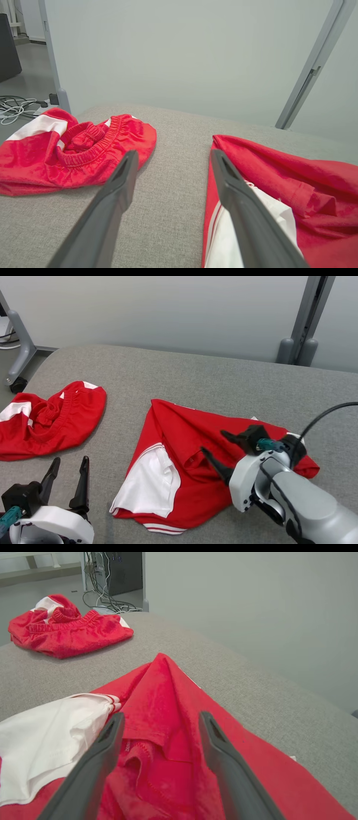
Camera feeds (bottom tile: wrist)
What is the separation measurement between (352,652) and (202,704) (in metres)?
0.46

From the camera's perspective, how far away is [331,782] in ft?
0.63

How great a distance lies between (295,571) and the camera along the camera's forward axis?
45.6 cm

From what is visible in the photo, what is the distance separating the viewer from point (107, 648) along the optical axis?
322mm

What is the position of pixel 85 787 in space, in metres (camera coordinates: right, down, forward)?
(-0.032, 0.035, 0.060)

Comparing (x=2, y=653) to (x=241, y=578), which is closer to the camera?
(x=2, y=653)

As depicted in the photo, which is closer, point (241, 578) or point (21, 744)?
point (21, 744)

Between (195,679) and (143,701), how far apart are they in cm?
11.5

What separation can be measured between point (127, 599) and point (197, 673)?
62.71 inches

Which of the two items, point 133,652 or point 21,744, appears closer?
point 21,744

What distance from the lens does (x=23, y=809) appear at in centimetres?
12.7

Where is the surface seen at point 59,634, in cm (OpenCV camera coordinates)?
(-19.4, -8.3, 27.9)

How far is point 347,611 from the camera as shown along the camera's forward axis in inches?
16.63

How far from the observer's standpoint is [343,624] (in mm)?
437

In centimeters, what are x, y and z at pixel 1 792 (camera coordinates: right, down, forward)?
(-14.2, 8.7, 12.9)

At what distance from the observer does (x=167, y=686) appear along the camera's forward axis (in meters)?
0.22

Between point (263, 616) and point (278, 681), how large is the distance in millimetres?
300

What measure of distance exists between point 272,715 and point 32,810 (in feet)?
0.89

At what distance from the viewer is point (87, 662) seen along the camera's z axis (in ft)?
0.94

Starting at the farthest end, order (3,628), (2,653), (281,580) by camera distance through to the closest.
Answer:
(3,628), (281,580), (2,653)

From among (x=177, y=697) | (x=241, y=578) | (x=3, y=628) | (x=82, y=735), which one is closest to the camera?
(x=82, y=735)

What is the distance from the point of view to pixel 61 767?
147 millimetres

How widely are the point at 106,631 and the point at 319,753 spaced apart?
0.35 metres
